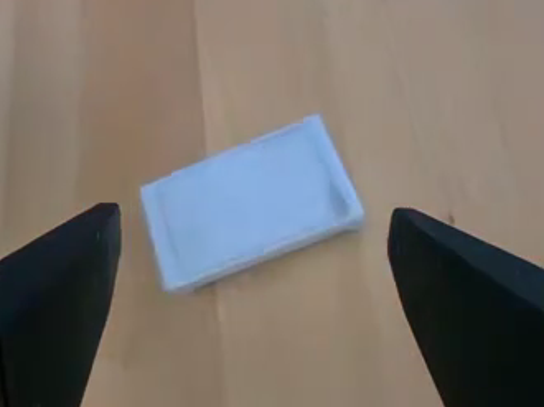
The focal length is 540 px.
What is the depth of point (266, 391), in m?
0.156
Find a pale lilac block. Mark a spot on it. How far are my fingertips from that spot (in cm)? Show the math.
Where the fingertips would meet: pixel (252, 228), depth ≈ 11.0 cm
Pale lilac block: pixel (251, 203), depth ≈ 16.0 cm
Forward = object depth - fingertip depth = 16.0 - 11.0 = 5.0 cm
Right of the fingertips ≈ 0.4 cm
Down from the fingertips ≈ 0.1 cm
Straight-line distance = √(forward² + right² + down²) = √(5.0² + 0.4² + 0.1²) = 5.0 cm
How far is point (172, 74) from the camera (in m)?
0.201
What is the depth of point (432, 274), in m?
0.088
